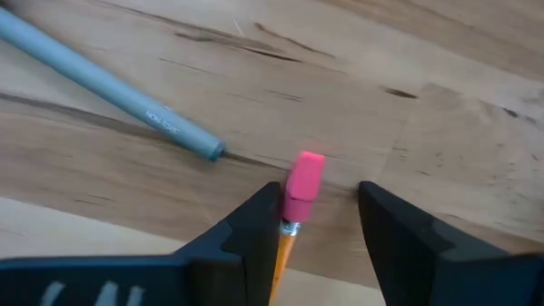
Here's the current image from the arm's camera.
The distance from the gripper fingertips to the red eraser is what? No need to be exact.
1 cm
